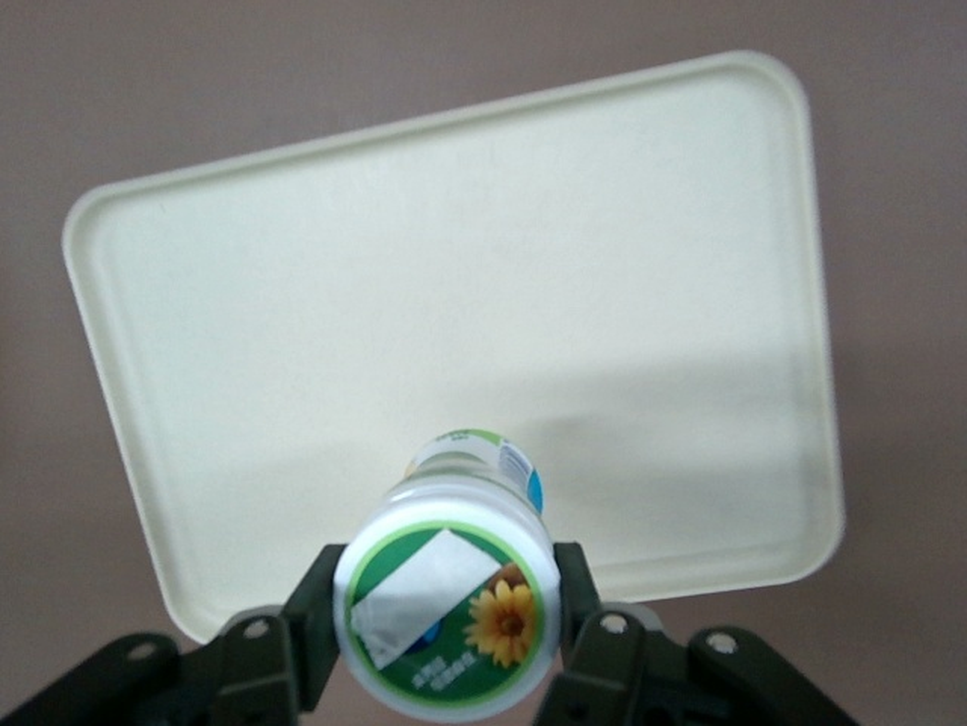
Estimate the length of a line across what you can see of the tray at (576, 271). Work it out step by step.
Actual span ≈ 40.2 cm
Opposite edges: (121, 450), (824, 303)
Span in the image = √((824 - 121)² + (450 - 303)²) = 718 px
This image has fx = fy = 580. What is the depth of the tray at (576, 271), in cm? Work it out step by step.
Distance from the camera = focal length · actual span / span in the image = 580 · 40.2 / 718 = 32.5 cm
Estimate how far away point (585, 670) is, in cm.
9.0
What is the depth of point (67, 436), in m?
0.35
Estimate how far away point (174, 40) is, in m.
0.31
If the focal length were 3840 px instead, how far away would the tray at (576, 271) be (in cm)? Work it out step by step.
Distance from the camera = focal length · actual span / span in the image = 3840 · 40.2 / 718 = 215.0 cm
